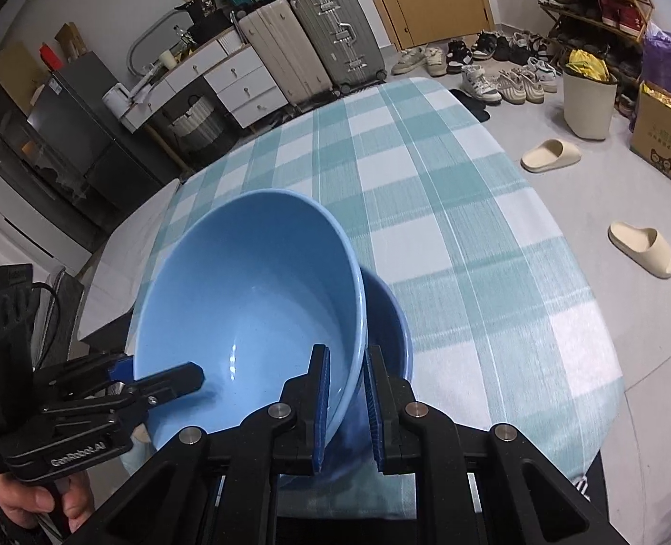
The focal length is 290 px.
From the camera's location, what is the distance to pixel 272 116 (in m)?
1.682

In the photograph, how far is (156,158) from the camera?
5.767 feet

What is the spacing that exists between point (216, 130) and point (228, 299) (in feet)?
6.332

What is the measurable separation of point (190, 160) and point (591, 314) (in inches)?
92.76

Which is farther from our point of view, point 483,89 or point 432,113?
point 483,89

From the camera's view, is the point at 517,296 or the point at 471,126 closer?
the point at 517,296

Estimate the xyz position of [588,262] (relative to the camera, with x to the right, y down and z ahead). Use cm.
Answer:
(68.4, -3.4, 56.9)

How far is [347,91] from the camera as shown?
155.3 centimetres

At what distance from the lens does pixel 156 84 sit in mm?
1266

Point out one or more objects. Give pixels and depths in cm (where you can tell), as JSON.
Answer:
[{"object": "checked table", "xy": [450, 220], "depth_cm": 29.7}, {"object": "large blue bowl", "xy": [245, 306], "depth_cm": 20.6}, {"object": "bin", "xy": [588, 101]}]

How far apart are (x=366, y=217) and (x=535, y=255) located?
199 mm

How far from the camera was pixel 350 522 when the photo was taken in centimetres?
17.9

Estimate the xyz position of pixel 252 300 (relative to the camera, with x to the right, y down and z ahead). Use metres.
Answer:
(-0.060, 0.020, 0.205)

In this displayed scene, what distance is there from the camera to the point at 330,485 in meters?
0.205

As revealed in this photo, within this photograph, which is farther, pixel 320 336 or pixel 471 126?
pixel 471 126

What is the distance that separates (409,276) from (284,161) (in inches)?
13.59

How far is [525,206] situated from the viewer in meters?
0.265

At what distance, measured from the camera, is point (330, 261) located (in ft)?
0.531
